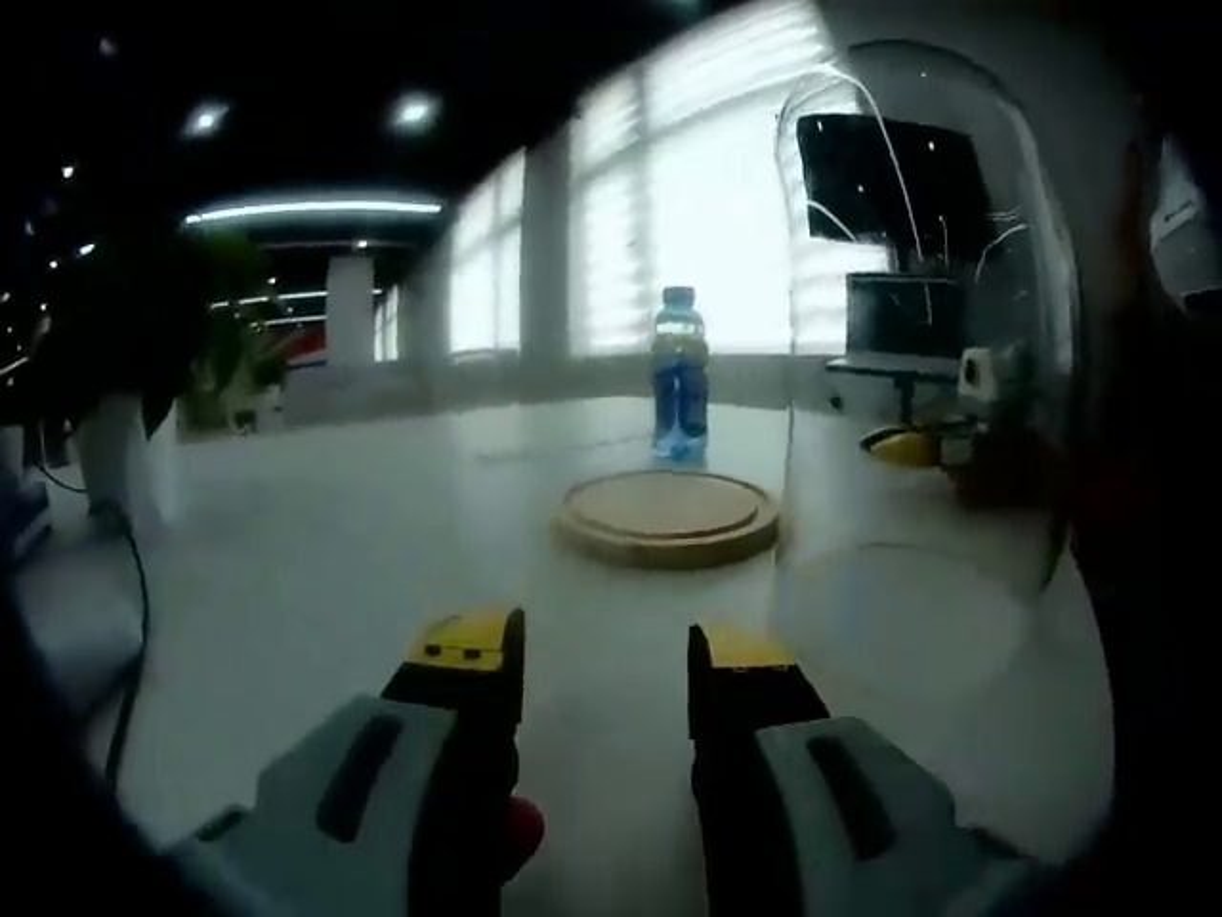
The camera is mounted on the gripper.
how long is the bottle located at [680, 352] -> 21.6 centimeters.
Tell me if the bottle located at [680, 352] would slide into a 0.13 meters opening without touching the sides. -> Yep.
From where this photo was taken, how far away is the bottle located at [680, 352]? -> 47.6 centimeters.
